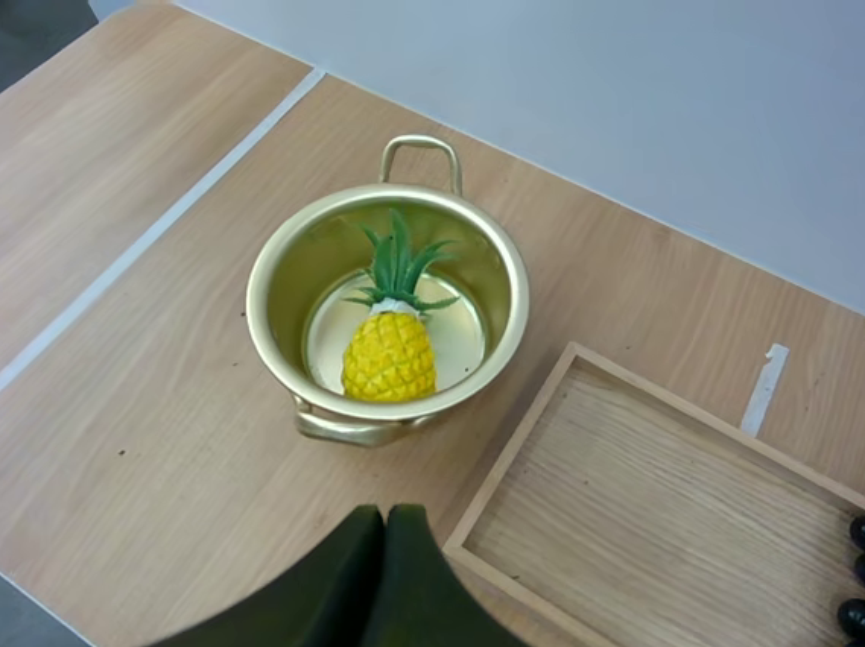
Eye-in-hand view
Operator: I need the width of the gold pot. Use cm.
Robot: approximately 16.4 cm
